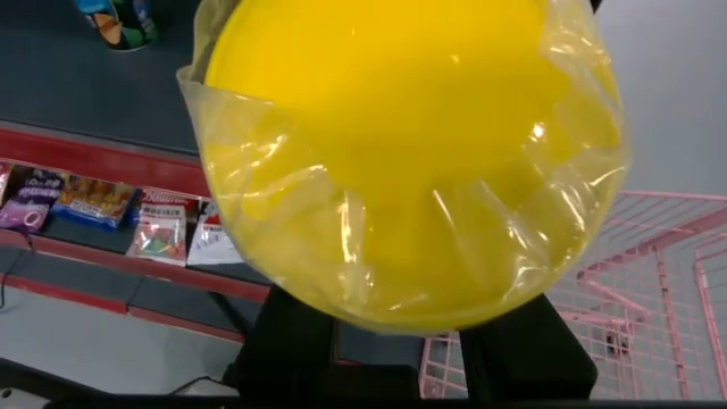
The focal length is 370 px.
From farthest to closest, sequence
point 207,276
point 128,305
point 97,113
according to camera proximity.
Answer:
1. point 128,305
2. point 207,276
3. point 97,113

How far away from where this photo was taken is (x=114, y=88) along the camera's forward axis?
0.410 meters

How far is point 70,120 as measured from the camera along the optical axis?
386 millimetres

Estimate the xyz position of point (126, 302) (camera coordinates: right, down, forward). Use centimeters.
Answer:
(-70.5, 29.3, 112.0)

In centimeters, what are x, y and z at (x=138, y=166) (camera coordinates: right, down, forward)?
(-21.9, -3.8, 36.6)

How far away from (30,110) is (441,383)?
38.70 inches

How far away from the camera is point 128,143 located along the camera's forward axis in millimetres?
368

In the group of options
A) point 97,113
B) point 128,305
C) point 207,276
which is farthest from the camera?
point 128,305

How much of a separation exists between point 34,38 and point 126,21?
0.156m

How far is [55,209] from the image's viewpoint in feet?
2.628

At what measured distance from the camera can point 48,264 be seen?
3.878 ft

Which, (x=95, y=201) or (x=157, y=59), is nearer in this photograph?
(x=157, y=59)

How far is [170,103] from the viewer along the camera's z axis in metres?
0.393

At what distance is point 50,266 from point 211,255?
81.6cm

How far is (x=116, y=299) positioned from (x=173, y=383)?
1.000ft

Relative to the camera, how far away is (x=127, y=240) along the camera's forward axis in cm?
77.4

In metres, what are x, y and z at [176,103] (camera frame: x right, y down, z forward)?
(-0.195, -0.106, 0.392)

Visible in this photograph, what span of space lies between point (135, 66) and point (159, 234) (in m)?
0.425

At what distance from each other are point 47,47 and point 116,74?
0.389 ft

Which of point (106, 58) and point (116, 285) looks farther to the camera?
point (116, 285)

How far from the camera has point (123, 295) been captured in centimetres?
112.6

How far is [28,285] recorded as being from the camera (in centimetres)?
119.0

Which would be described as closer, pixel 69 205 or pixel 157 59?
pixel 157 59
